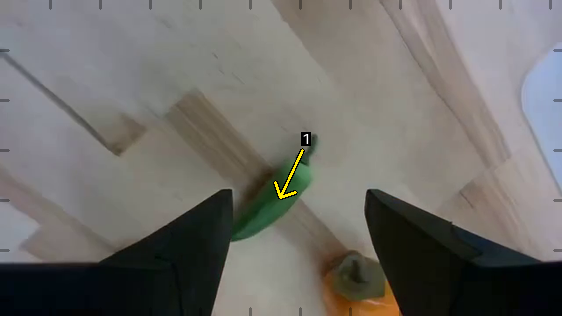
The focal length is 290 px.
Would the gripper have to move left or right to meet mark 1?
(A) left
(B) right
A
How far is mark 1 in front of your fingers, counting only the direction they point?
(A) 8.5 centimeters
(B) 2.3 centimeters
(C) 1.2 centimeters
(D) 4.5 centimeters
C
